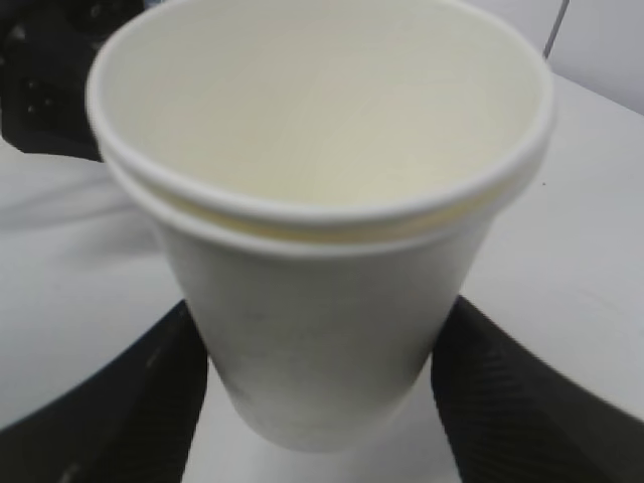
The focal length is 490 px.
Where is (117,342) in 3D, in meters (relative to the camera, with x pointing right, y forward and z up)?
(-0.086, 0.207, -0.050)

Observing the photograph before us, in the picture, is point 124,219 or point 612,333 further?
point 124,219

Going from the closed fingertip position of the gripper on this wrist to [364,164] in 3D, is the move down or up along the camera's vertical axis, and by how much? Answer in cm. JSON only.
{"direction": "up", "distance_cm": 4.0}

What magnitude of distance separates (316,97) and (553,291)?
0.190 m

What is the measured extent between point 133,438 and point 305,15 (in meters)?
0.084

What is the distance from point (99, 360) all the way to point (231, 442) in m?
0.066

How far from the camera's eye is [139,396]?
0.258 feet

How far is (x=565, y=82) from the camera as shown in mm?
474

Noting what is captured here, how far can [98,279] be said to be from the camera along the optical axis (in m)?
0.235

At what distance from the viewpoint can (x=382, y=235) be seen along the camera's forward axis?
62mm

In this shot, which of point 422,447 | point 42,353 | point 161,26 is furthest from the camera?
point 42,353

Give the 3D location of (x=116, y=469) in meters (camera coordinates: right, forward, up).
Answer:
(-0.029, 0.070, -0.034)

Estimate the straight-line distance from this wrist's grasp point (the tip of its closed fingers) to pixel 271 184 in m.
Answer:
0.037

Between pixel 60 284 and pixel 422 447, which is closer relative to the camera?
pixel 422 447

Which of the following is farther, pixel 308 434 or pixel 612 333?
pixel 612 333

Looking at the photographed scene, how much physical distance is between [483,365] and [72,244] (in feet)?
0.746

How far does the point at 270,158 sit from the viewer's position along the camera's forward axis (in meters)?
0.118

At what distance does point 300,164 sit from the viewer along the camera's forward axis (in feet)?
0.397

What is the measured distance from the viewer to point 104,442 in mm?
66

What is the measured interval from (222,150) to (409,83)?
43mm

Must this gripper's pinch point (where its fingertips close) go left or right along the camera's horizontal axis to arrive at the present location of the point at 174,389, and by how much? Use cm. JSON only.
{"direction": "left", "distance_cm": 2.8}

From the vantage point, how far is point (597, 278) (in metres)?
0.258

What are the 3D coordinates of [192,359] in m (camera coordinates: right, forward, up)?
(-0.028, 0.106, -0.029)

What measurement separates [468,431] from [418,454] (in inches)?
3.53

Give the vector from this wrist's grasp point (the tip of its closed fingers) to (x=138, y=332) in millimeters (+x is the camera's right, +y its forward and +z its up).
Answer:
(-78, 91, -21)

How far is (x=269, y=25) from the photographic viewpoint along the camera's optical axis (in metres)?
0.101

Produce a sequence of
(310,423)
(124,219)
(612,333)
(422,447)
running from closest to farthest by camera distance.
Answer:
(310,423), (422,447), (612,333), (124,219)
